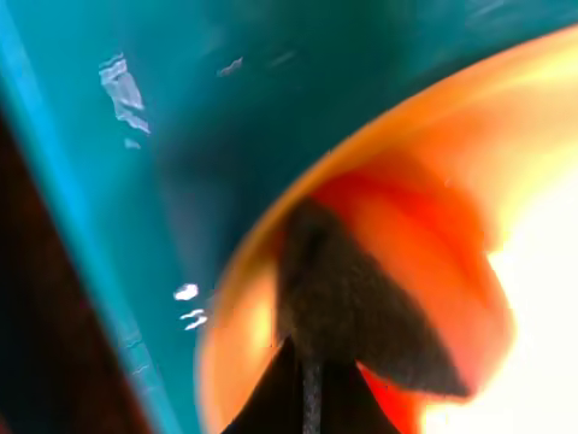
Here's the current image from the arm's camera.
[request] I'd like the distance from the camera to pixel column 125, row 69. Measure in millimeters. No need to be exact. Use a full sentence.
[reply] The distance from the camera to pixel column 125, row 69 is 88mm.
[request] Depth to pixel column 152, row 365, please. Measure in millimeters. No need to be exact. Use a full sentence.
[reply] Along the camera's viewing axis, pixel column 152, row 365 is 126mm out.
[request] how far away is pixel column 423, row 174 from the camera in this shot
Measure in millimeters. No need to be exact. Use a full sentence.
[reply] As far as I can tell, pixel column 423, row 174 is 87mm from the camera.
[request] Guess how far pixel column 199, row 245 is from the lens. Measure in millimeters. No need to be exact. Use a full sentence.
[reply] Pixel column 199, row 245 lies at roughly 103mm from the camera.
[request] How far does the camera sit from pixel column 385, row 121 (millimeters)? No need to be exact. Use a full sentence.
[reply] Pixel column 385, row 121 appears at a camera distance of 82mm.
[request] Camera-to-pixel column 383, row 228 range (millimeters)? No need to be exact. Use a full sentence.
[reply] From the lens, pixel column 383, row 228 is about 93mm away.
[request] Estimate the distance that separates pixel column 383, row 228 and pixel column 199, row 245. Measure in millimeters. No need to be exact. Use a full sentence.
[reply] Taking depth into account, pixel column 383, row 228 and pixel column 199, row 245 are 47mm apart.
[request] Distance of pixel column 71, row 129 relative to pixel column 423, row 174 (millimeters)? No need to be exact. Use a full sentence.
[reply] A string stretched from pixel column 423, row 174 to pixel column 71, row 129 would measure 82mm.
